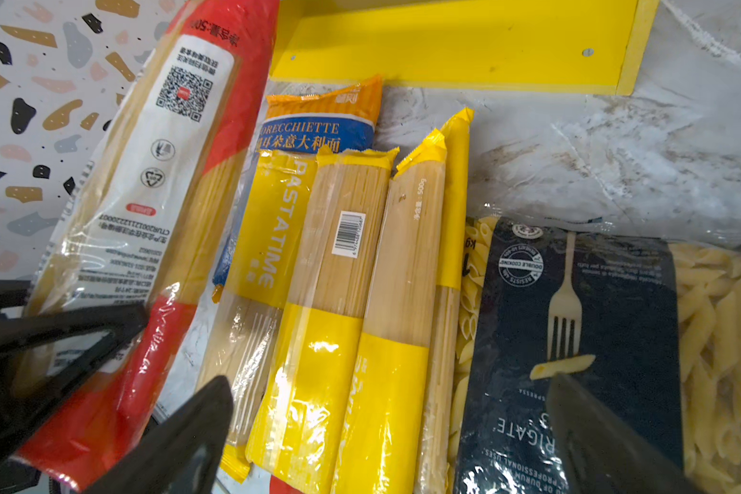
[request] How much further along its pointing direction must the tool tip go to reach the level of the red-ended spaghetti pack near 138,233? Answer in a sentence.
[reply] The fingertips would come level with the red-ended spaghetti pack near 138,233 after a forward move of 0.093 meters.
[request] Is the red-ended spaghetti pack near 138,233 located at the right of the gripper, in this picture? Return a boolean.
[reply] False
